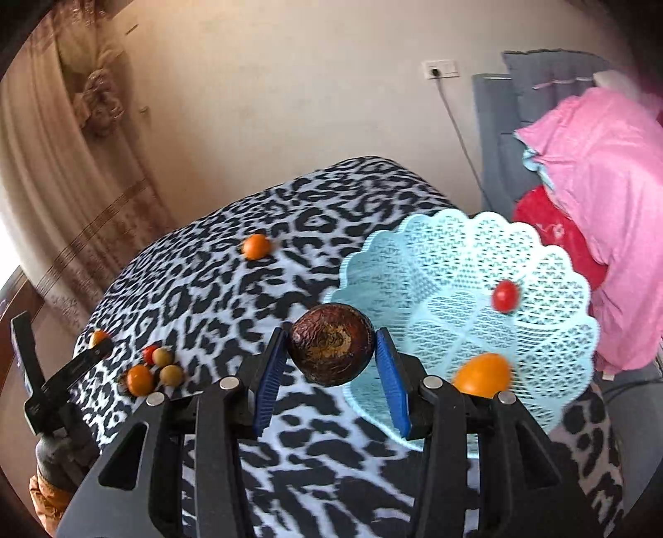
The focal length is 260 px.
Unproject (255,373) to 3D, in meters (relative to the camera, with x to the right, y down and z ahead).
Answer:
(-0.026, 0.036, 0.082)

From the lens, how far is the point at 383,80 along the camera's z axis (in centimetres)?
87.0

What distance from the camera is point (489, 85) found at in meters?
0.75

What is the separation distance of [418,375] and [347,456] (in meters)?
0.12

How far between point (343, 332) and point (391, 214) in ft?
0.88

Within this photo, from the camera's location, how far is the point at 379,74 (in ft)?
2.79

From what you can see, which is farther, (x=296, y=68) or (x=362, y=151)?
(x=362, y=151)

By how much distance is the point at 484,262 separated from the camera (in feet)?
0.73

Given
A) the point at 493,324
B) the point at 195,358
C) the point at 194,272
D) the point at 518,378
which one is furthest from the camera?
the point at 194,272

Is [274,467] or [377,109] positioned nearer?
[274,467]

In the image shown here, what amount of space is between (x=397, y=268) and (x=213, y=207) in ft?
4.01

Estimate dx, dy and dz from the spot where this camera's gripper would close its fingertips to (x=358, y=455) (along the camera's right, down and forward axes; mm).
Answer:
(21, 99, 21)

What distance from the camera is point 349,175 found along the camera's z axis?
0.48m

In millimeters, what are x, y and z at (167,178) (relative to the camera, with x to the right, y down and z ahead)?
(-845, -489, 1078)

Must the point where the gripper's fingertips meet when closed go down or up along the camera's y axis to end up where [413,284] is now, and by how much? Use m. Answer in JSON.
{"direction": "up", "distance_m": 0.024}

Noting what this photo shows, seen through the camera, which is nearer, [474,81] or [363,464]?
[363,464]

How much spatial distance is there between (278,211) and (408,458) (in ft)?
1.42

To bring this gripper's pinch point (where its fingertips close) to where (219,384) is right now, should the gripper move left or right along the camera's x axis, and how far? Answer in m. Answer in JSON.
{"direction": "left", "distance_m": 0.037}

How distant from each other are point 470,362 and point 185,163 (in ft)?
4.43

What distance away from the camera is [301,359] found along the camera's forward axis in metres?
0.11

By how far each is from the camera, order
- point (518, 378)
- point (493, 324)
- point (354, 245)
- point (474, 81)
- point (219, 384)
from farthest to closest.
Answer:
point (474, 81), point (354, 245), point (493, 324), point (518, 378), point (219, 384)

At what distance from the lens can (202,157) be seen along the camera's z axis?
40.96 inches

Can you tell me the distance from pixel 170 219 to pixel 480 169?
1710mm

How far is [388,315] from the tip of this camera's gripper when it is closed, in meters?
0.11

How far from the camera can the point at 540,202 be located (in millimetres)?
762

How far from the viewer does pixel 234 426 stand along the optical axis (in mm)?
61

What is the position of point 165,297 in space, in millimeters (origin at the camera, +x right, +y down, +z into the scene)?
(-275, 43, 364)
